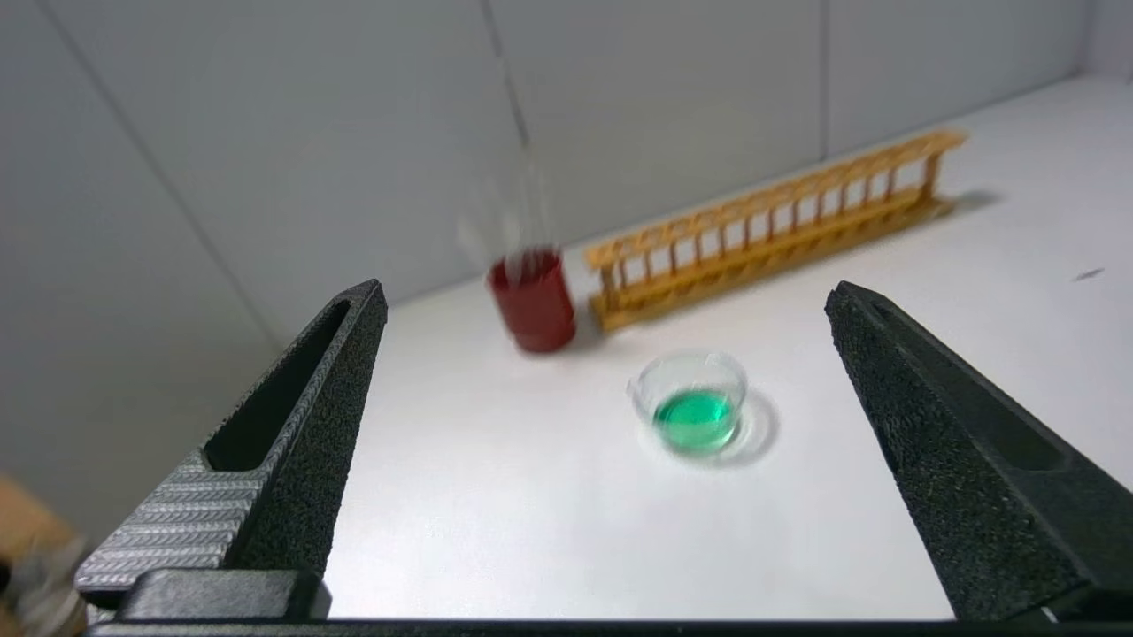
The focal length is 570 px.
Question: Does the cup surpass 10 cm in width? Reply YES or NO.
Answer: NO.

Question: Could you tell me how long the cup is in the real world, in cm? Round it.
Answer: Looks like 11 cm.

